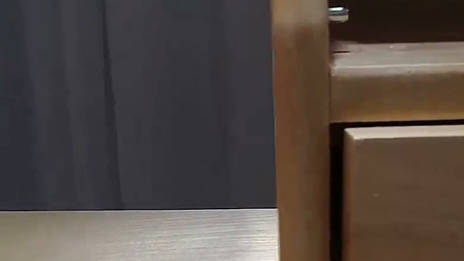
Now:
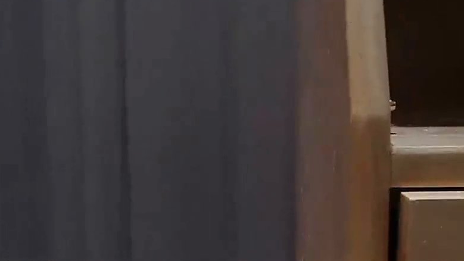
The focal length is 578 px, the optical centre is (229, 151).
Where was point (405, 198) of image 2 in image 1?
[349, 137]
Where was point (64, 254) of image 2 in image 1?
[52, 195]
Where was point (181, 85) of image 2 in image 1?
[165, 15]
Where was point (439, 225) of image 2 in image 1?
[394, 173]
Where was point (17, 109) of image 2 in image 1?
out of view
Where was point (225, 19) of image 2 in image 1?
out of view
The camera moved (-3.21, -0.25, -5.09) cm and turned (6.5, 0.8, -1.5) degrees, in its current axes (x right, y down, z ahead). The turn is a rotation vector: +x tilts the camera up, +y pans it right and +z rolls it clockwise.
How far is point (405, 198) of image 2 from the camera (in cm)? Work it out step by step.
Same point in image 1: (349, 137)
Lens distortion: small
Without the rotation = (349, 137) rotated by (-6.5, -0.8, 1.5) degrees = (341, 206)
Shift in x = 341 - 405 = -64 px
Pixels from centre = 341 - 229 = 112 px
Depth = (focal length * move right - pixels from centre * move ahead) / shift = (578 * (-3.21) - 112 * (-5.09)) / (-64) = (-1855.38 - (-570.08)) / (-64) = -1285.3 / (-64) = 20.1 cm
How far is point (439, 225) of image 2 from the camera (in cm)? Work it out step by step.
Same point in image 1: (394, 173)
Lens distortion: small
Without the rotation = (394, 173) rotated by (-6.5, -0.8, 1.5) degrees = (386, 243)
Shift in x = 386 - 439 = -53 px
Pixels from centre = 386 - 229 = 157 px
Depth = (focal length * move right - pixels from centre * move ahead) / shift = (578 * (-3.21) - 157 * (-5.09)) / (-53) = (-1855.38 - (-799.13)) / (-53) = -1056.25 / (-53) = 19.9 cm
